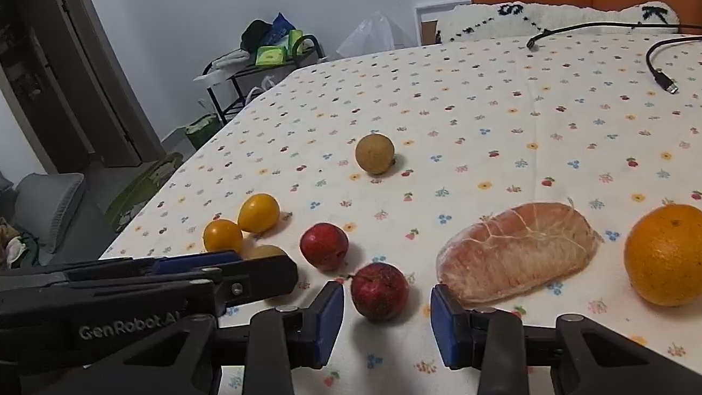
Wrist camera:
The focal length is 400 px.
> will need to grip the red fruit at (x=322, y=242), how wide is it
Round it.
Roughly 2 centimetres.
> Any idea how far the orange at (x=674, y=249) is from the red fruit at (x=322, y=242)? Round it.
Roughly 16 centimetres.
